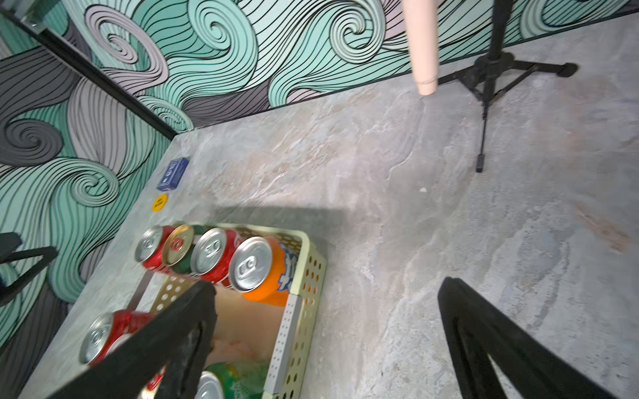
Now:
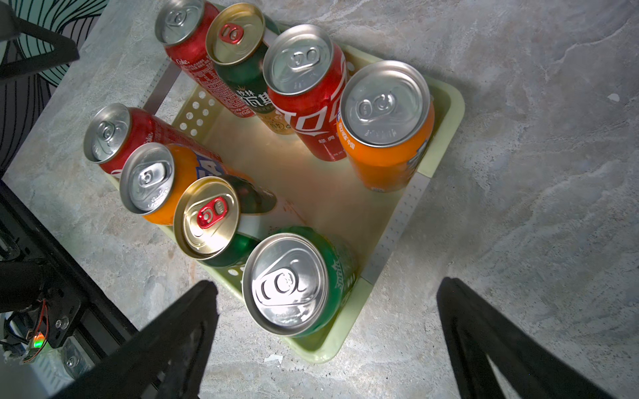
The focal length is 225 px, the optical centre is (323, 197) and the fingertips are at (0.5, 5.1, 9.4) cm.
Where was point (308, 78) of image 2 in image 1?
[215, 259]
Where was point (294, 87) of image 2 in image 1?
[208, 267]
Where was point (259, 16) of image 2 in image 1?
[191, 228]
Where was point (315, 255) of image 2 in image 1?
[217, 384]
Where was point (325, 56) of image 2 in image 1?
[223, 243]
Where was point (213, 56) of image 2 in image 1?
[166, 261]
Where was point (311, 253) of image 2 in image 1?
[215, 383]
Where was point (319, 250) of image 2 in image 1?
[219, 380]
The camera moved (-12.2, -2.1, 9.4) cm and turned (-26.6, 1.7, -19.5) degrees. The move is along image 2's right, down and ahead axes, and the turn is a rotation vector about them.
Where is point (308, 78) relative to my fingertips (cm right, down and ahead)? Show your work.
Same point in image 1: (215, 259)
Lens distortion: small
Without the rotation = (215, 259) rotated by (26.6, -1.7, 19.5) degrees = (208, 112)
Parallax in x = 208 - 308 = -100 px
Pixels from centre = 208 - 323 = -115 px
Depth = (focal length * move right - pixels from centre * move ahead) / parallax = (225 * (-12.2) - (-115) * 9.4) / (-100) = (-2745 - (-1081)) / (-100) = -1664 / (-100) = 16.6 cm
Right of the camera: about -1.1 cm
Down from the camera: about -8.2 cm
From the fingertips = (right, down, depth) - fingertips = (-1.1, -8.2, 16.6) - (0.5, 5.1, 9.4) = (-1.6, -13.3, 7.2) cm
Between the fingers? no
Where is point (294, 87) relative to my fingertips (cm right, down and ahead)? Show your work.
Same point in image 1: (208, 267)
Lens distortion: small
Without the rotation = (208, 267) rotated by (26.6, -1.7, 19.5) degrees = (200, 118)
Parallax in x = 200 - 294 = -94 px
Pixels from centre = 200 - 323 = -123 px
Depth = (focal length * move right - pixels from centre * move ahead) / parallax = (225 * (-12.2) - (-123) * 9.4) / (-94) = (-2745 - (-1156.2)) / (-94) = -1588.8 / (-94) = 16.9 cm
Right of the camera: about -2.1 cm
Down from the camera: about -7.7 cm
From the fingertips = (right, down, depth) - fingertips = (-2.1, -7.7, 16.9) - (0.5, 5.1, 9.4) = (-2.6, -12.8, 7.5) cm
Between the fingers? no
